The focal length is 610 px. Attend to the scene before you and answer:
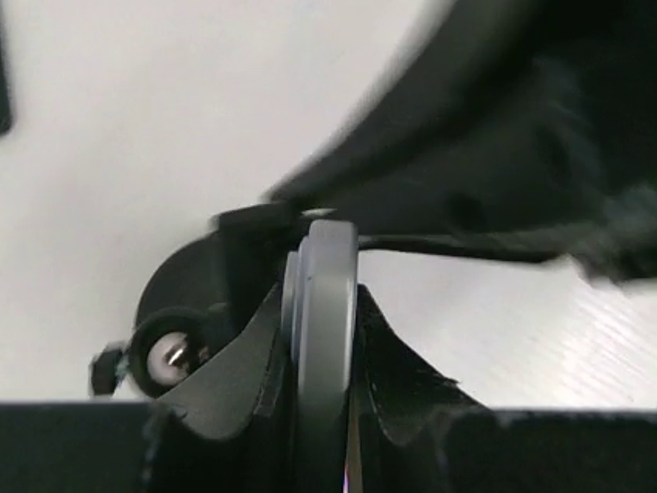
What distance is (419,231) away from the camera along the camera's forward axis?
0.466 ft

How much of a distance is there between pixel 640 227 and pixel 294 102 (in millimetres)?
286

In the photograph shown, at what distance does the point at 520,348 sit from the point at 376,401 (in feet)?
0.923

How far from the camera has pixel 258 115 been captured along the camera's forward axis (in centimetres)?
35.8

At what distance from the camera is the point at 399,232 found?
0.147 m

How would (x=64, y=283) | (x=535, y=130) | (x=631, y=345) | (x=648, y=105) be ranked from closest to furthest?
(x=648, y=105) → (x=535, y=130) → (x=631, y=345) → (x=64, y=283)

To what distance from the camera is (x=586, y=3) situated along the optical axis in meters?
0.089

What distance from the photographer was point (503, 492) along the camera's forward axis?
0.032 metres

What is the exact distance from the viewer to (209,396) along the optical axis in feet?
0.267

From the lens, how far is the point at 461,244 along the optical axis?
136 mm

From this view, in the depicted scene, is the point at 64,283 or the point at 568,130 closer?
the point at 568,130

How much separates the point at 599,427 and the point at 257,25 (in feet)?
1.192

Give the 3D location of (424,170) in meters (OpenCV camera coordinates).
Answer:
(0.021, -0.017, 0.135)

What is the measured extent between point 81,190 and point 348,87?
0.561 feet

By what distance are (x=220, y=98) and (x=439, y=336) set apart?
0.189 metres

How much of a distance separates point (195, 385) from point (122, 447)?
0.055m

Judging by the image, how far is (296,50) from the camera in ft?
1.180

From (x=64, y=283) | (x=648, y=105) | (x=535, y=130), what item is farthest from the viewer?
(x=64, y=283)

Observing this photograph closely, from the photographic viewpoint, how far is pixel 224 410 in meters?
0.075

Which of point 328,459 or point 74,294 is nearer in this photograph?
point 328,459

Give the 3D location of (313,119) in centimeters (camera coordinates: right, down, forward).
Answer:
(-0.9, -7.5, 35.6)

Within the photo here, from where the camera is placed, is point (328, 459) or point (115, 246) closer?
point (328, 459)

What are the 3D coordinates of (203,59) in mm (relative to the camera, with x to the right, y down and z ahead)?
(-76, -113, 363)
